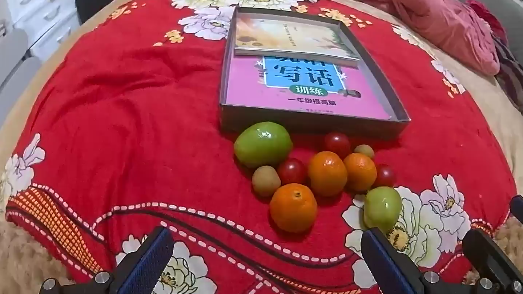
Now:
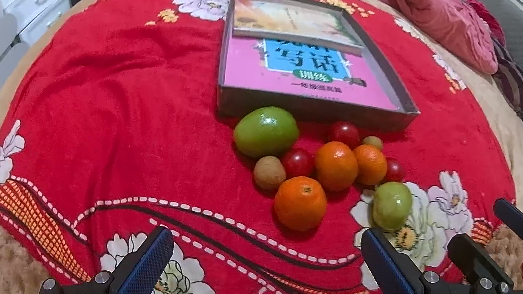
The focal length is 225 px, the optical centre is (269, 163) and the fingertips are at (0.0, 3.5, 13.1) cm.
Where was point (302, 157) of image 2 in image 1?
[295, 166]
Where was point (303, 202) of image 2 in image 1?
[294, 206]
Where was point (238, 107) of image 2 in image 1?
[239, 122]
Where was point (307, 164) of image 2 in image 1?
[300, 172]
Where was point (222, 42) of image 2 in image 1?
[224, 62]
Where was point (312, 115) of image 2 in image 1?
[307, 127]
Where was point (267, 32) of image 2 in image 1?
[266, 50]
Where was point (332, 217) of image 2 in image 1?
[324, 220]
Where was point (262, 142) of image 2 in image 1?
[259, 154]
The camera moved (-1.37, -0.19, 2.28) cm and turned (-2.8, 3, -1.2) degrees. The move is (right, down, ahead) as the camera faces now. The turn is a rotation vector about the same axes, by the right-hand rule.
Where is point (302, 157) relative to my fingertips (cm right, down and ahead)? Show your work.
In image 1: (295, 166)
Lens distortion: small
With the camera's turn undone = (295, 166) rotated by (2.8, -3, 1.2) degrees = (283, 155)
Disparity in x = 283 - 302 = -19 px
Pixels from centre = 283 - 269 = 14 px
Depth = (focal length * move right - pixels from centre * move ahead) / disparity = (225 * (-1.37) - 14 * 2.28) / (-19) = (-308.25 - 31.92) / (-19) = -340.17 / (-19) = 17.9 cm
Right of the camera = (x - centre x) * depth / focal length = (302 - 269) * 17.9 / 225 = 2.6 cm
Down from the camera = (y - centre y) * depth / focal length = (157 - 163) * 17.9 / 225 = -0.5 cm
Offset = (right, down, depth) - fingertips = (2.6, -0.5, 17.9) - (0.0, 3.5, 13.1) = (2.6, -4.0, 4.8) cm
Would closing now pinch that exact spot? no
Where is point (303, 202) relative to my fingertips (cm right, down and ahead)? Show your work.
In image 1: (294, 206)
Lens distortion: small
With the camera's turn undone = (294, 206) rotated by (2.8, -3, 1.2) degrees = (281, 195)
Disparity in x = 281 - 303 = -22 px
Pixels from centre = 281 - 269 = 12 px
Depth = (focal length * move right - pixels from centre * move ahead) / disparity = (225 * (-1.37) - 12 * 2.28) / (-22) = (-308.25 - 27.36) / (-22) = -335.61 / (-22) = 15.3 cm
Right of the camera = (x - centre x) * depth / focal length = (303 - 269) * 15.3 / 225 = 2.3 cm
Down from the camera = (y - centre y) * depth / focal length = (202 - 163) * 15.3 / 225 = 2.7 cm
Offset = (right, down, depth) - fingertips = (2.3, 2.7, 15.3) - (0.0, 3.5, 13.1) = (2.3, -0.8, 2.2) cm
Would closing now pinch that exact spot? no
